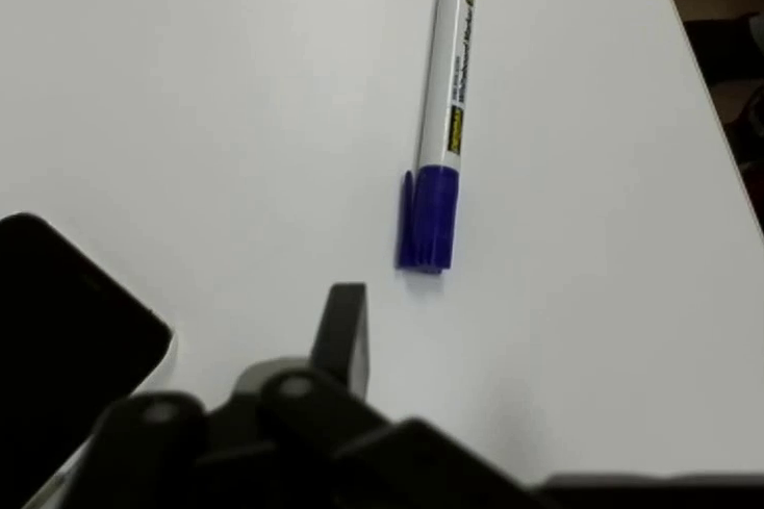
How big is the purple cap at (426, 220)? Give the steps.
Physical size ≈ 3.9 cm
Endpoints: (422, 271), (432, 165)
Size in the image = sqrt((432 - 422)^2 + (271 - 165)^2) = 106 px
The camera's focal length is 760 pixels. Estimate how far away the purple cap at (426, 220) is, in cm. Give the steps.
Depth = focal length * physical size / size in the image = 760 * 3.9 / 106 = 28.0 cm
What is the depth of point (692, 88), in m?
0.333
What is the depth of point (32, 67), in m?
0.278
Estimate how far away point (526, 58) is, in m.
0.322
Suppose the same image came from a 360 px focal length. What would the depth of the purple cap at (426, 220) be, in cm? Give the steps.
Depth = focal length * physical size / size in the image = 360 * 3.9 / 106 = 13.2 cm
